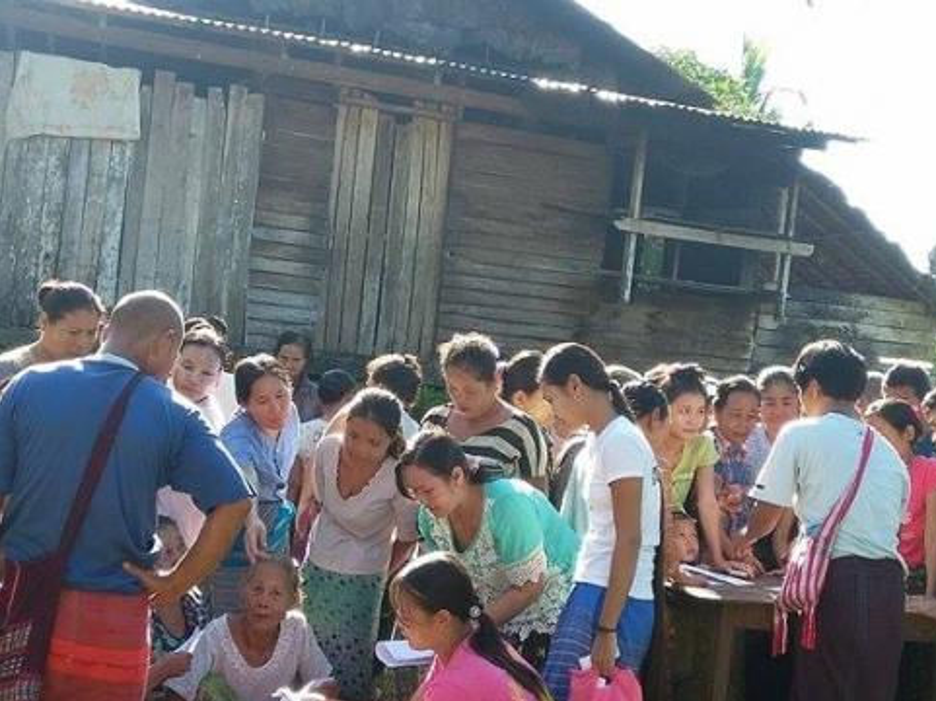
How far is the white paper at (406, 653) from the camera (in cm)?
519.9
